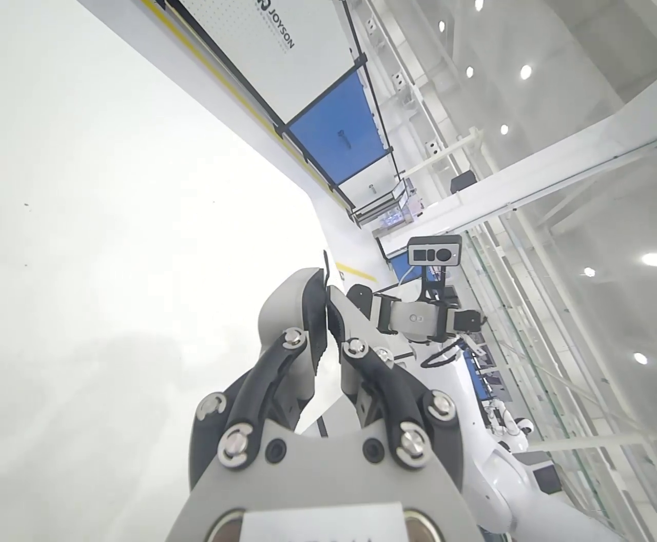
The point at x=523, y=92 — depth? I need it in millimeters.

2796

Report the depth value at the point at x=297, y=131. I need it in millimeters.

2139

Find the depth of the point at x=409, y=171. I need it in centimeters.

371.8

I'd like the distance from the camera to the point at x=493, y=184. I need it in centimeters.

261.3

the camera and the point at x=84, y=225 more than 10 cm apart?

Yes.

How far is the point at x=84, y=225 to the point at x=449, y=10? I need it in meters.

5.266

